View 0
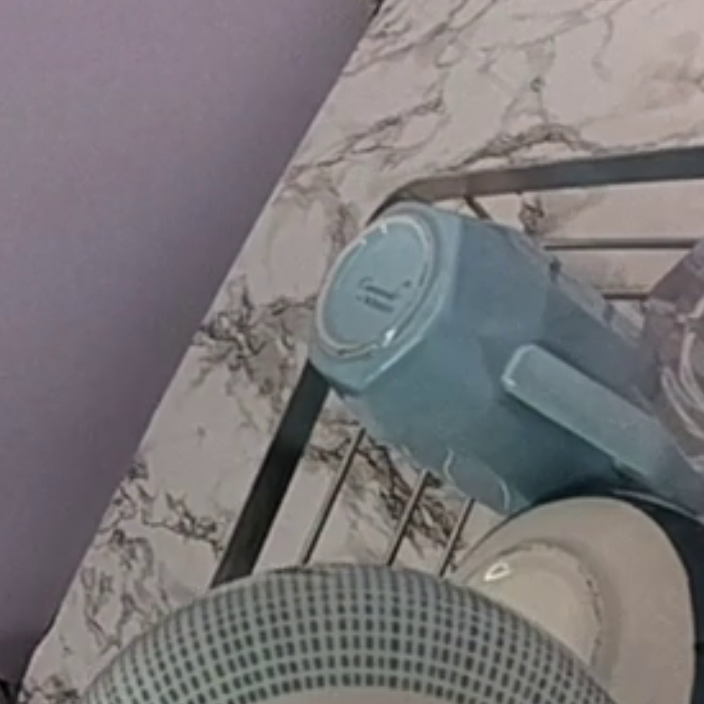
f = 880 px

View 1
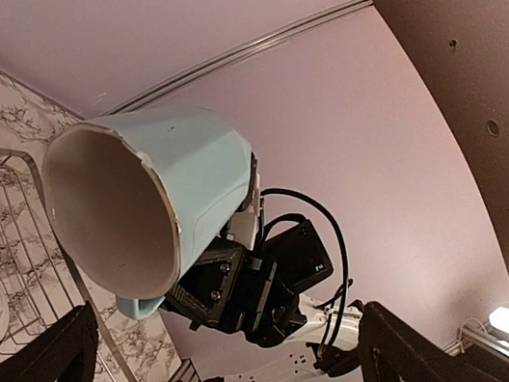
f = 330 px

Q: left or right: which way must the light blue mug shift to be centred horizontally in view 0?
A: Left.
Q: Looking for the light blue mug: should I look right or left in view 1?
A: Left.
